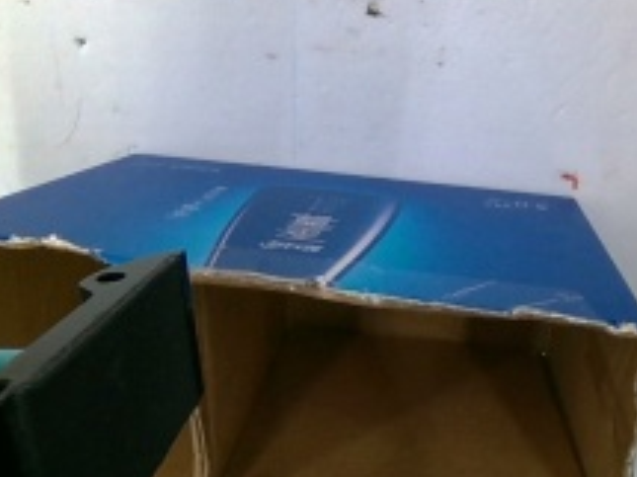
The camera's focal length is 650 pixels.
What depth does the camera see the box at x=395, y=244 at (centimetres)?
~24.1 cm.
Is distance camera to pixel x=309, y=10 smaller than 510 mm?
Yes.
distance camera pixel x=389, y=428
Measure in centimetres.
~28.9 cm.
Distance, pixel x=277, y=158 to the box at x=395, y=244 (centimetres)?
~13.8 cm.
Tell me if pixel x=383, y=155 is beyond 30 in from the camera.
No.
